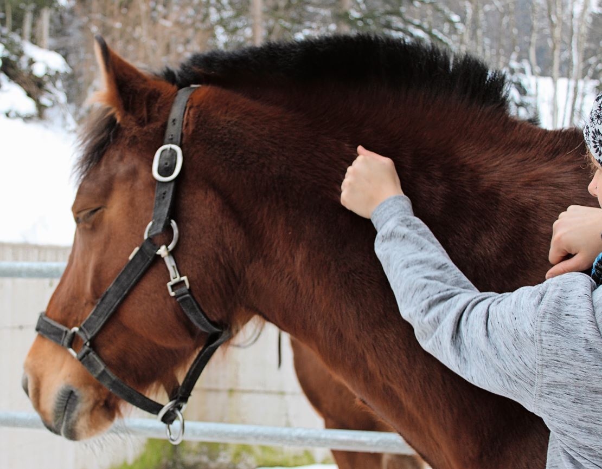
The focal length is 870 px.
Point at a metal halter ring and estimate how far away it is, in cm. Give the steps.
Position in the image: (168, 425)
Opposite edges: (171, 401), (176, 443)
Apparent size = √((176 - 171)² + (443 - 401)²) = 42 px
Actual size ≈ 6.6 cm
Distance from the camera = focal length · actual size / apparent size = 870 · 6.6 / 42 = 136.7 cm
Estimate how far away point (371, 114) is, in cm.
121.4
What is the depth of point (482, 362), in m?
0.949
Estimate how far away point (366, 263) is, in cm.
113.2
